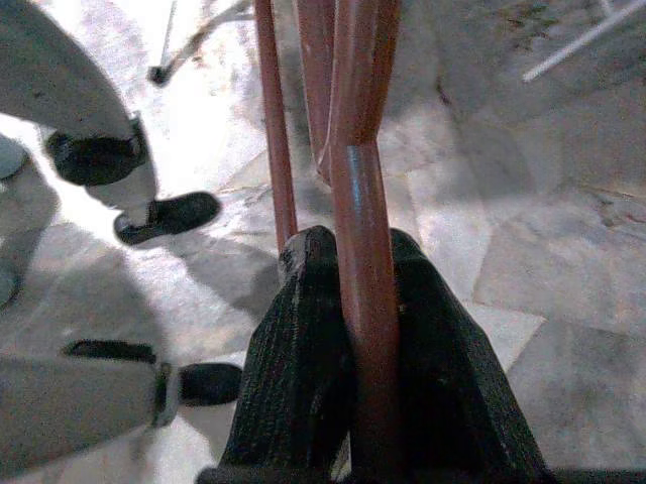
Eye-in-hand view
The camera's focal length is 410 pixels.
### How far into the scene is the spot at (197, 48), counting from the camera? [millimetres] Tell me briefly.
Roughly 873 mm.

### If I'm looking through this camera, how far away is the spot at (448, 100)? [millimetres] Tell me briefly.
886 mm from the camera.

### Depth check: is the spot at (197, 285) in front of the spot at (156, 419) from the camera's point of view? Write 1 for yes and 0 for no.
0

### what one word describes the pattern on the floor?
marbled

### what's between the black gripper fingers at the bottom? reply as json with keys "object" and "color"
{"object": "rod", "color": "reddish brown"}

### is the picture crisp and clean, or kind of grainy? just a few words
grainy and a bit soft

### depth from camera for the rod @ (363, 304)
[millimetres] Tell me briefly.
Looks like 62 mm.

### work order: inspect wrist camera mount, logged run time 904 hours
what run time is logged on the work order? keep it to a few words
904 hours

